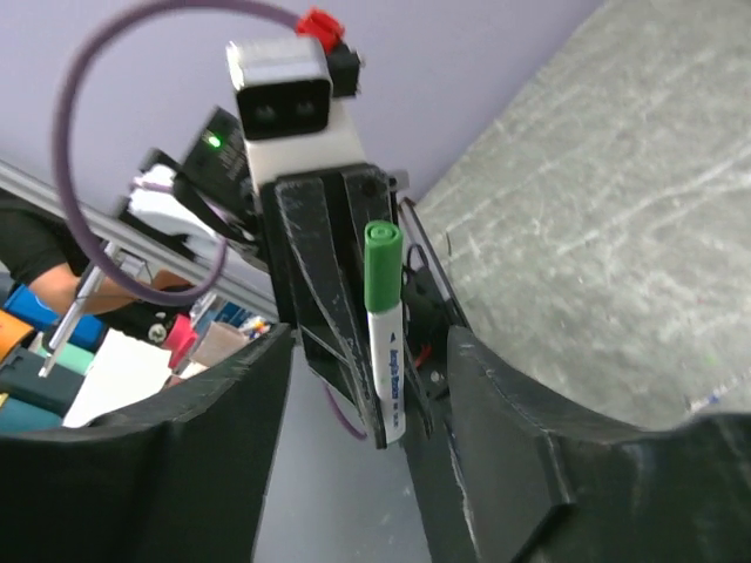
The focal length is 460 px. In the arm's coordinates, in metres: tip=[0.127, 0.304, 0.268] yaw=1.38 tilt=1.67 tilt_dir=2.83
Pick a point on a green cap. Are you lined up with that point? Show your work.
Green cap: pixel (384, 237)
Spot straight below the gripper: (710, 536)
Error right in the image ≈ 0.025 m (measured parallel to the ground, though from here the point appears left of the landing spot)
Error up in the image ≈ 0.014 m
Image right, in the arm's axes = (cos(yaw), sin(yaw)) = (cos(1.38), sin(1.38)) = (0.190, 0.982)
Image up, in the arm's axes = (-sin(yaw), cos(yaw)) = (-0.982, 0.190)
Move = error right * image right + error up * image up = 0.025 * (0.190, 0.982) + 0.014 * (-0.982, 0.190) = (-0.009, 0.027) m
Goal = tip + move = (0.127, 0.304) + (-0.009, 0.027) = (0.118, 0.331) m
Distance to move = sqrt((-0.009)^2 + 0.027^2) = 0.028 m
Lined up (within 0.02 m)? 0.028 >= 0.02, so no
